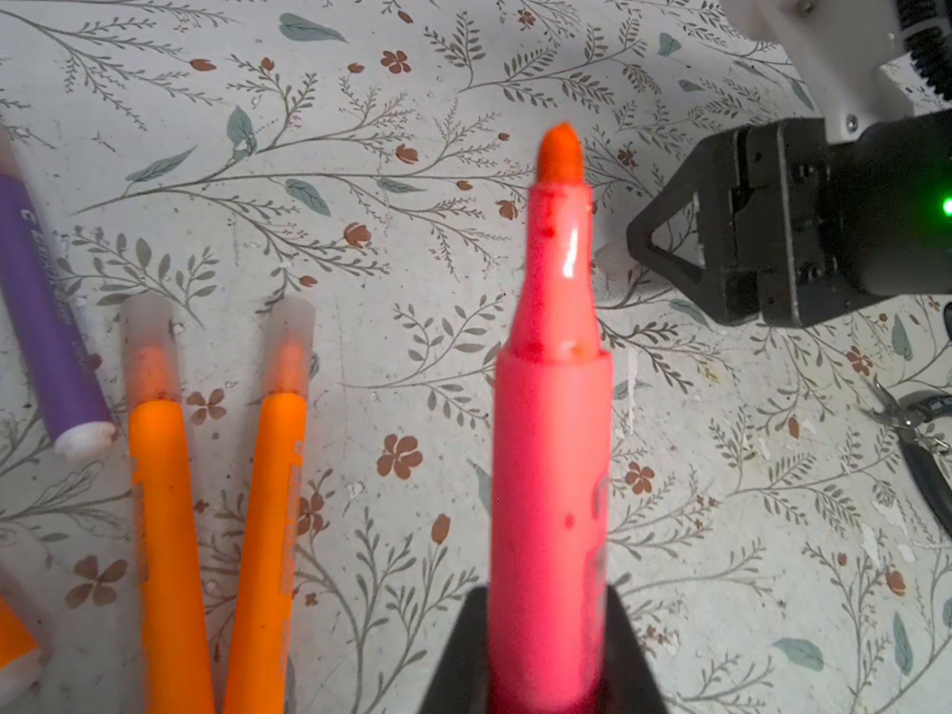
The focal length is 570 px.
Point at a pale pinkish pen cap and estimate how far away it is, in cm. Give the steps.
Pixel: (148, 314)
Endpoints: (143, 293), (153, 399)
Apparent size = √((153 − 143)² + (399 − 293)²) = 106 px
Physical size ≈ 3.5 cm
Depth = focal length × physical size / apparent size = 570 × 3.5 / 106 = 18.8 cm
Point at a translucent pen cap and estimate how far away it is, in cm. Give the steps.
Pixel: (288, 360)
Endpoints: (286, 392), (293, 297)
Apparent size = √((293 − 286)² + (392 − 297)²) = 95 px
Physical size ≈ 3.5 cm
Depth = focal length × physical size / apparent size = 570 × 3.5 / 95 = 21.0 cm
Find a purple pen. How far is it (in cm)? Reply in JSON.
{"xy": [70, 398], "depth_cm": 17.0}
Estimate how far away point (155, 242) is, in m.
0.21
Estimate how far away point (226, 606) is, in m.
0.17
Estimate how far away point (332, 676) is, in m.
0.18
